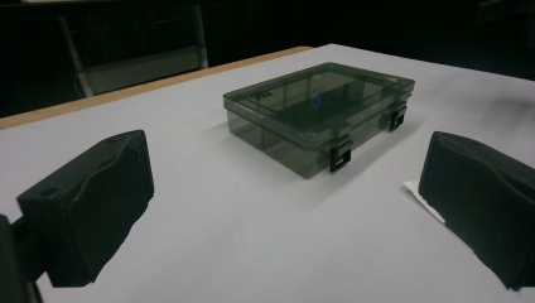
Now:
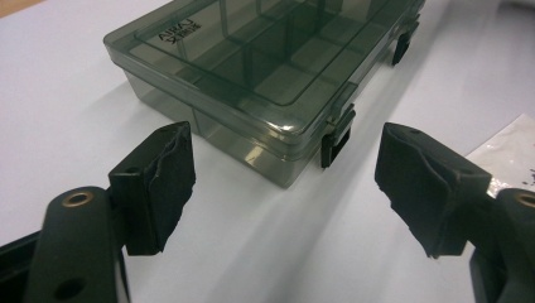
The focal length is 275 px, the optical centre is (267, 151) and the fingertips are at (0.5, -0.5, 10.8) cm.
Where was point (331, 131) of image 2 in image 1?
[335, 146]
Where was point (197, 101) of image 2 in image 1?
[266, 124]
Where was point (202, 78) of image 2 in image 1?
[271, 113]
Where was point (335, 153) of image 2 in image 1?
[339, 166]
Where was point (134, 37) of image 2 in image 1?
[238, 96]
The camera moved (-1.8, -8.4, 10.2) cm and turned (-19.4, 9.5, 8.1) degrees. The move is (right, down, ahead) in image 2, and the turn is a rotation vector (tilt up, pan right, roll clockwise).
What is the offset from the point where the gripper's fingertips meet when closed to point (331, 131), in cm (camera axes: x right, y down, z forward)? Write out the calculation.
Same point in image 1: (335, 146)
Lens distortion: small
Without the rotation = (335, 146) rotated by (19.4, -9.5, -8.1) degrees = (283, 43)
Disparity in y = 43 - 131 = -88 px
Pixels from centre = 43 - 151 = -108 px
Depth = (focal length * move down - pixels from centre * move ahead) / disparity = (275 * (-8.4) - (-108) * 10.2) / (-88) = (-2310 - (-1101.6)) / (-88) = -1208.4 / (-88) = 13.7 cm
Right of the camera = (x - centre x) * depth / focal length = (331 - 267) * 13.7 / 275 = 3.2 cm
Down from the camera = (y - centre y) * depth / focal length = (131 - 151) * 13.7 / 275 = -1.0 cm
Offset = (right, down, depth) - fingertips = (3.2, -1.0, 13.7) - (0.5, -0.5, 10.8) = (2.7, -0.5, 2.9) cm
If I closed now, would that point be between the fingertips? no
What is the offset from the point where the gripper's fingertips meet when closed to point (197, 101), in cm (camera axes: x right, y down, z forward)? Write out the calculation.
Same point in image 1: (266, 124)
Lens distortion: small
Without the rotation = (266, 124) rotated by (19.4, -9.5, -8.1) degrees = (206, 25)
Disparity in y = 25 - 101 = -76 px
Pixels from centre = 25 - 151 = -126 px
Depth = (focal length * move down - pixels from centre * move ahead) / disparity = (275 * (-8.4) - (-126) * 10.2) / (-76) = (-2310 - (-1285.2)) / (-76) = -1024.8 / (-76) = 13.5 cm
Right of the camera = (x - centre x) * depth / focal length = (197 - 267) * 13.5 / 275 = -3.4 cm
Down from the camera = (y - centre y) * depth / focal length = (101 - 151) * 13.5 / 275 = -2.5 cm
Offset = (right, down, depth) - fingertips = (-3.4, -2.5, 13.5) - (0.5, -0.5, 10.8) = (-3.9, -2.0, 2.7) cm
If I closed now, would that point be between the fingertips? no
